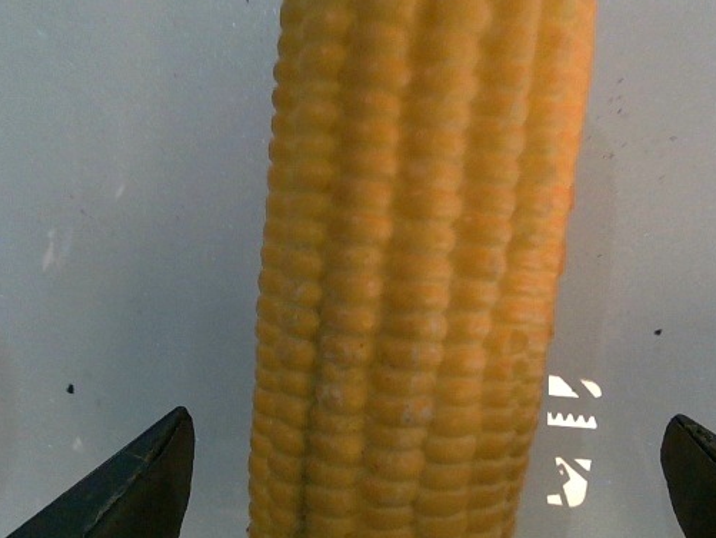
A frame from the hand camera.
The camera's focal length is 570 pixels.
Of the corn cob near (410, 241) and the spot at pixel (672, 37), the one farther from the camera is the spot at pixel (672, 37).
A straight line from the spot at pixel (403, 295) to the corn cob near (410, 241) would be 0.7 cm long.
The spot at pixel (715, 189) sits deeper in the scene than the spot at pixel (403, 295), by 4.2 cm.
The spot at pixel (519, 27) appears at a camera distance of 7.1 cm.
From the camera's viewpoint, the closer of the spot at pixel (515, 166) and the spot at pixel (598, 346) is the spot at pixel (515, 166).
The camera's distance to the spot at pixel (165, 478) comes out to 8.6 cm.
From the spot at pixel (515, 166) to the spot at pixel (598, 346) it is 6.4 cm.
